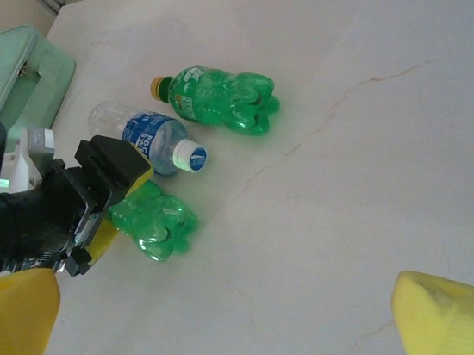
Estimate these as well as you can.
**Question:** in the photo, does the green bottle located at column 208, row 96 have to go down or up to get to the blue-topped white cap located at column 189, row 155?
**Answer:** down

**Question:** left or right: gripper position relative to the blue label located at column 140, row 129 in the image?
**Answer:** right

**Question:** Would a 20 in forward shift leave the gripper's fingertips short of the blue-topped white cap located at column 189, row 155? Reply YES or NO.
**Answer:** NO

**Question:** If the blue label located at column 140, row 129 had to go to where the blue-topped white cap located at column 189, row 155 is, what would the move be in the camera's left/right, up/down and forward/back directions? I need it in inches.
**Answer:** right: 2.1, down: 1.1 and back: 0.8

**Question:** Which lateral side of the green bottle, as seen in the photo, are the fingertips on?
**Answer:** right

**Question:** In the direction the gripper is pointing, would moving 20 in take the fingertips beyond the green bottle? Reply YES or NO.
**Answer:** YES

